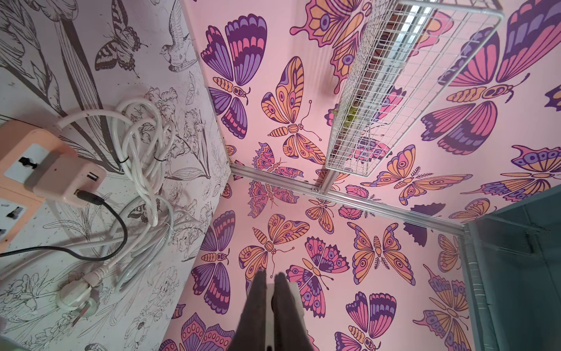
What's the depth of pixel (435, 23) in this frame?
about 31.8 cm
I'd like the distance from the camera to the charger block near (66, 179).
about 18.2 cm
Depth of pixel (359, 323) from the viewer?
about 63.2 cm
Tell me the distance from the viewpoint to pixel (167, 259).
about 51.0 cm
